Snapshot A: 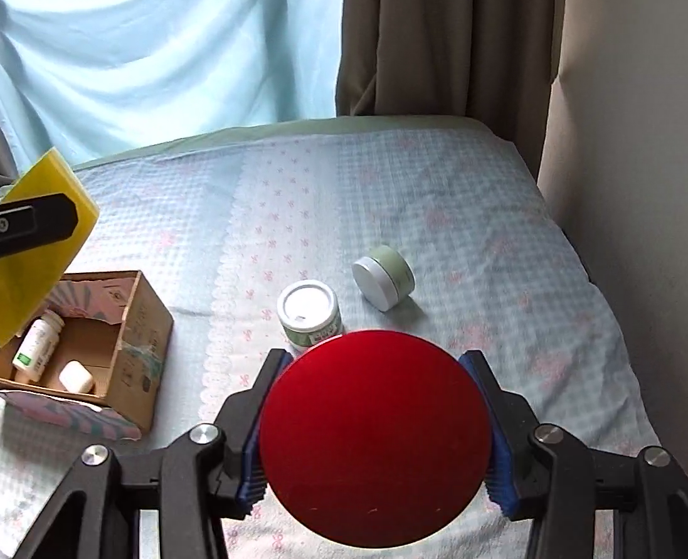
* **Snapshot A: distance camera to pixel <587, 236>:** 66 centimeters.
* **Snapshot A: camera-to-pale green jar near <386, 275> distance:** 42 centimeters.
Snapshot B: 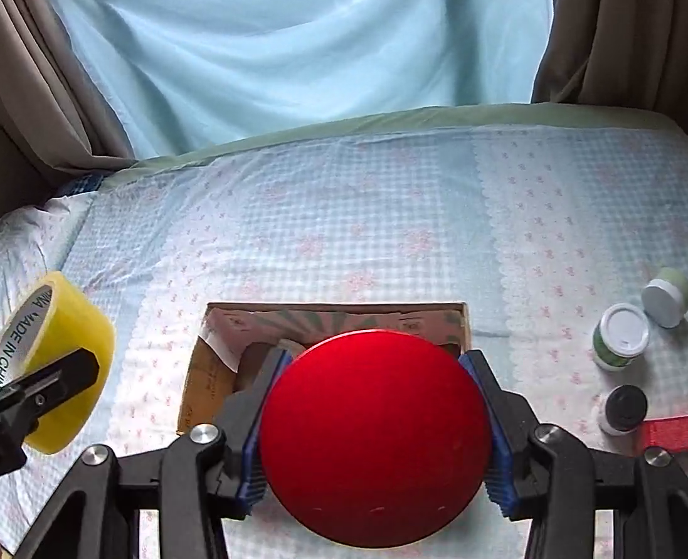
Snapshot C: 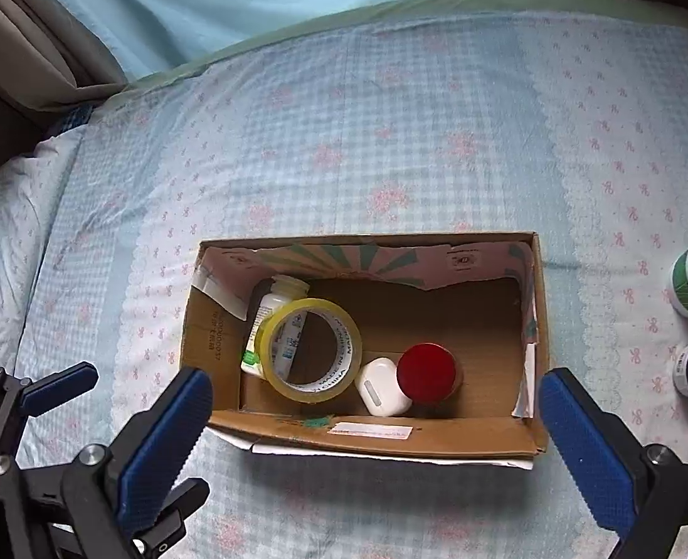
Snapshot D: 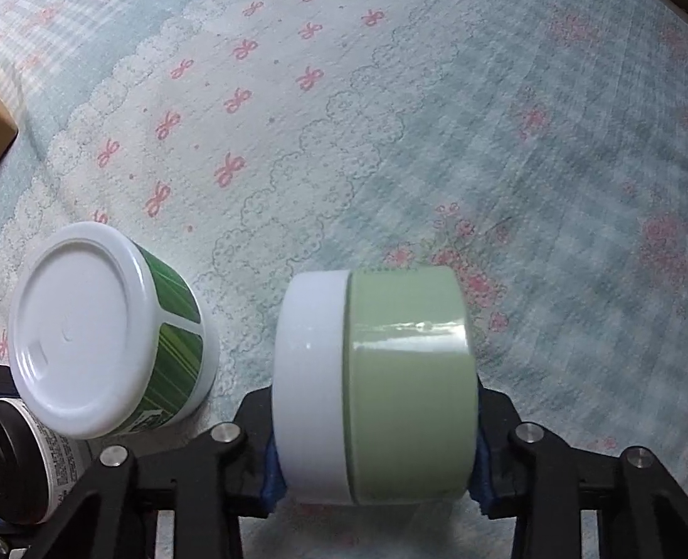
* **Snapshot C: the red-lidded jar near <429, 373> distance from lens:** 31 centimeters.
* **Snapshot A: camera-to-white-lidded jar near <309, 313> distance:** 41 centimeters.
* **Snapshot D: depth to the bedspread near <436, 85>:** 16 centimeters.
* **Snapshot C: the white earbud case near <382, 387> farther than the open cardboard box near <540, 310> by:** 10 centimeters.
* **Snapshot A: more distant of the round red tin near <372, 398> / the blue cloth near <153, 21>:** The blue cloth.
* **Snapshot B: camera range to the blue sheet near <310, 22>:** 78 centimeters.
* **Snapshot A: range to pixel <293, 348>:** 45 centimeters.
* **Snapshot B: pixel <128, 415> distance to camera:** 51 centimeters.
